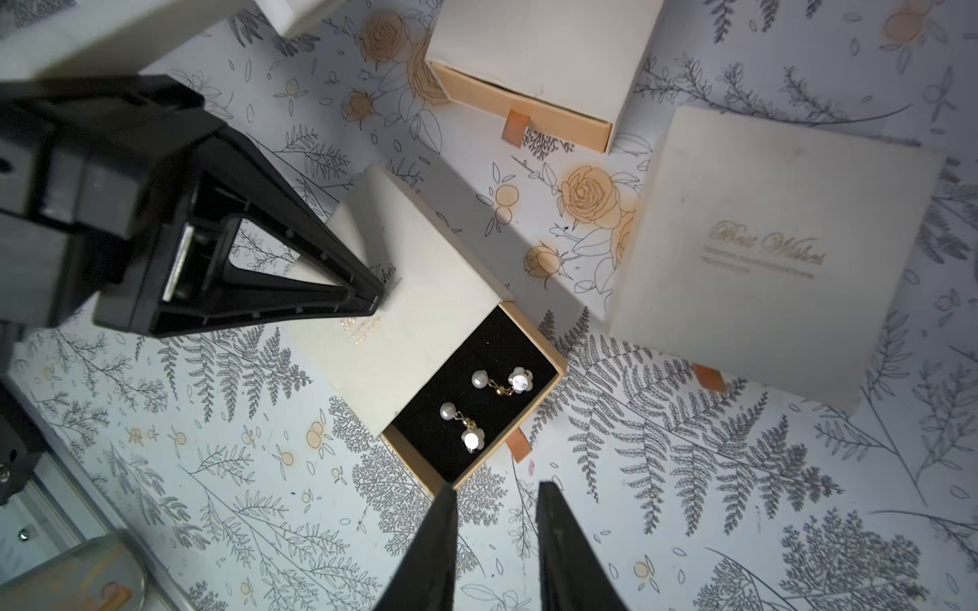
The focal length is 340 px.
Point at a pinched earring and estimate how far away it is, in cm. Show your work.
Pixel: (473, 438)
Endpoints: (445, 402), (482, 448)
Apparent size = √((482 - 445)² + (448 - 402)²) = 59 px
True size ≈ 2.8 cm
Depth = focal length × true size / apparent size = 340 × 2.8 / 59 = 16.1 cm
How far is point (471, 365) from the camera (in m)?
0.170
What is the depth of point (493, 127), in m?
0.189
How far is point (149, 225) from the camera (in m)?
0.099
